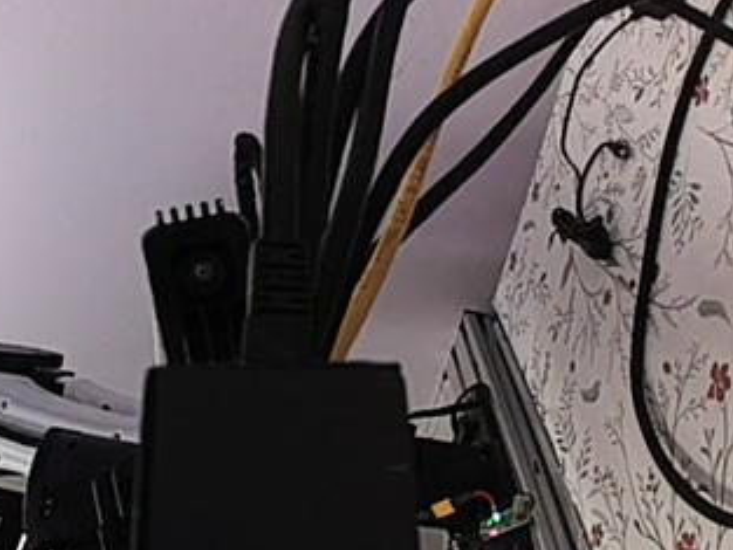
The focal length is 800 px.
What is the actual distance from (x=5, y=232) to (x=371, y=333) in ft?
1.258

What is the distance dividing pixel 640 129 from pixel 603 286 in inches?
4.02

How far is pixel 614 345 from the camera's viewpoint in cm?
46.6

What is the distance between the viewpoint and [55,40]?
65.0cm

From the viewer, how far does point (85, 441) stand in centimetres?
32.2

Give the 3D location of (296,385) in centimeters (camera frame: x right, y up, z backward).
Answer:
(-0.7, -1.1, -8.0)

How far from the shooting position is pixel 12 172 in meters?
0.701

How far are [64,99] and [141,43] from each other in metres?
0.090

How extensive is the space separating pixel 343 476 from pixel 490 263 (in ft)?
2.277

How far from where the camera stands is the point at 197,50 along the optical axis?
2.173ft

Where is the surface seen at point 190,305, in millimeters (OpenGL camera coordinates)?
(-58, -10, -258)

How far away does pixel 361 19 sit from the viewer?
66.9 cm

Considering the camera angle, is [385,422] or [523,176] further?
[523,176]

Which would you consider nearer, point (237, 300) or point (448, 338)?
point (237, 300)

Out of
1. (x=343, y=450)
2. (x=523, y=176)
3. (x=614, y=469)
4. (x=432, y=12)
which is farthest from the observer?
(x=523, y=176)

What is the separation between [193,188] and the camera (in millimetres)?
718

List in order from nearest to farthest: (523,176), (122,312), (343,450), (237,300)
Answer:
(343,450) → (237,300) → (523,176) → (122,312)

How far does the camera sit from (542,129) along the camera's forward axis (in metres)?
0.685

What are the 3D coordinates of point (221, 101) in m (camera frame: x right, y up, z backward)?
(-0.125, 0.154, -0.685)

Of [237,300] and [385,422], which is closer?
[385,422]

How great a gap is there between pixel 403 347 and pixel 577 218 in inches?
13.32

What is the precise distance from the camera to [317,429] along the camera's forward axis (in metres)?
0.078

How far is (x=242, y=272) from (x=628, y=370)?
0.268 metres
